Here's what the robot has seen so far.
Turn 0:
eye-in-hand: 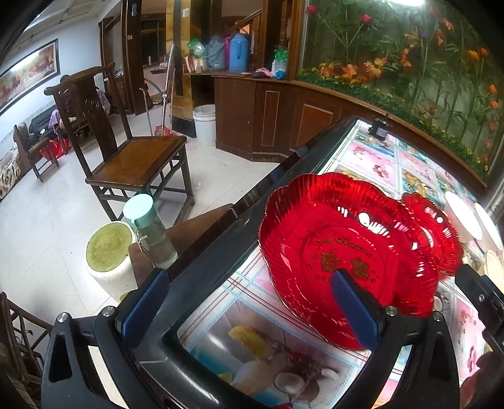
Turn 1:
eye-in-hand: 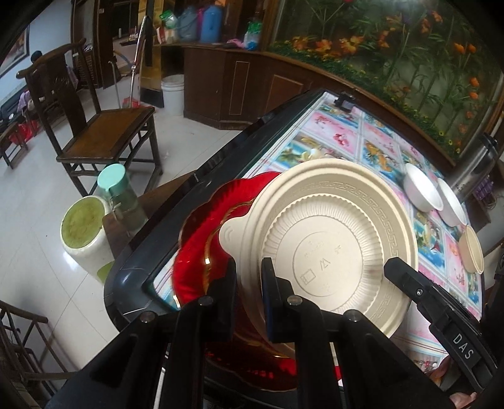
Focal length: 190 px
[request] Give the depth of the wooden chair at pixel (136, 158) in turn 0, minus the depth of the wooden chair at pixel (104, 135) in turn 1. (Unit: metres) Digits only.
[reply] 0.143
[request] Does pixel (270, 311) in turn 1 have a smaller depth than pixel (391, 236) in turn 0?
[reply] yes
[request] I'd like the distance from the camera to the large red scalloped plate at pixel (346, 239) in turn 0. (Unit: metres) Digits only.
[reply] 0.205
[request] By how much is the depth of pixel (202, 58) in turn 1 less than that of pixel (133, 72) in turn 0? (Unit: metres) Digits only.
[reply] 1.049
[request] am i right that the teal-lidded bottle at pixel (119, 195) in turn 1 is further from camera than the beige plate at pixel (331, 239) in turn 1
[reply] yes
